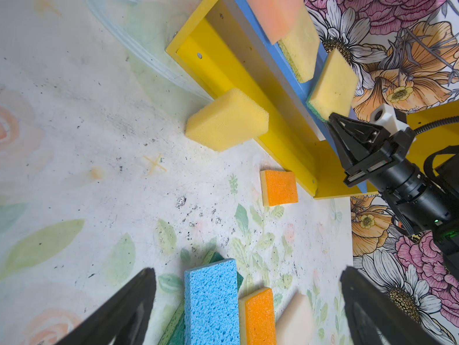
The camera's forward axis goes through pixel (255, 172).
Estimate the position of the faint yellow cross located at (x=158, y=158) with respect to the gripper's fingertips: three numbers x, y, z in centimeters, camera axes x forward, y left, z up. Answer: [16.8, 12.0, 6.3]
